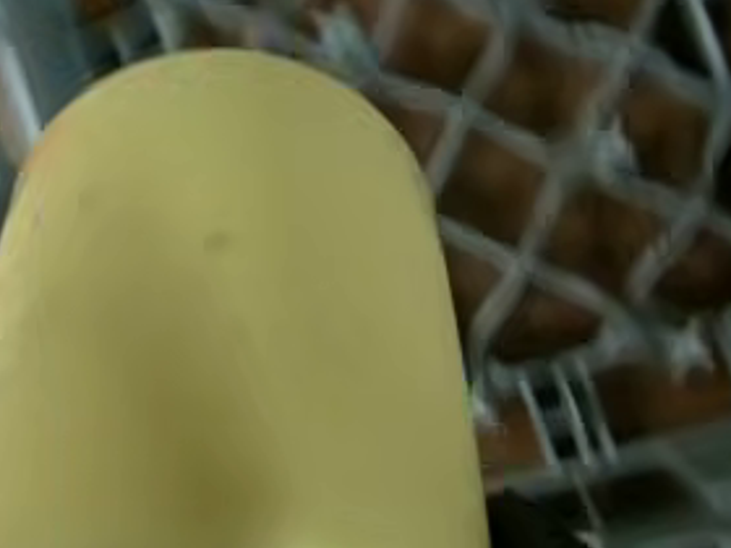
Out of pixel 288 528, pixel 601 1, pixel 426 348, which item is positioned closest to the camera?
pixel 288 528

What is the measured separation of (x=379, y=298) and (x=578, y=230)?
230 mm

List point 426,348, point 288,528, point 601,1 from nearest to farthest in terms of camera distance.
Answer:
point 288,528
point 426,348
point 601,1

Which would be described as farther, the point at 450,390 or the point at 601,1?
the point at 601,1

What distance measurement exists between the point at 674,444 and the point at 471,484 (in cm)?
24.3

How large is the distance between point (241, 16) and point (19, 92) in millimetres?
88

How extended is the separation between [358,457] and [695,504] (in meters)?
0.220

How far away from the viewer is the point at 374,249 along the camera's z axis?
97 millimetres

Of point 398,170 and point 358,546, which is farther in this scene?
point 398,170

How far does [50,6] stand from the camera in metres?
0.299

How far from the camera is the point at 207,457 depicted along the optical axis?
0.072m

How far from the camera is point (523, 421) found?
316mm

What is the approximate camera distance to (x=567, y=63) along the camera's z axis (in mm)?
306

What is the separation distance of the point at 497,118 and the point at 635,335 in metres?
0.088

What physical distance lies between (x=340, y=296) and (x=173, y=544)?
0.102ft

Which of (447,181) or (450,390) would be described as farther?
(447,181)

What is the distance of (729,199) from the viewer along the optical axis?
30.3 cm

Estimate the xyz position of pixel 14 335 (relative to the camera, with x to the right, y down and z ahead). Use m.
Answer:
(-0.036, 0.007, 0.084)

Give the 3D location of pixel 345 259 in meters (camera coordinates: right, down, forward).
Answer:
(-0.002, -0.002, 0.093)

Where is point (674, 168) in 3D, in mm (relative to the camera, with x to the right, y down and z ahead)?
(101, -36, 304)

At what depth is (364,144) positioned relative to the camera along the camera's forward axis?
0.109 metres

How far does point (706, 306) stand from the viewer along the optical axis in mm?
309

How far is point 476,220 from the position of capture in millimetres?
314
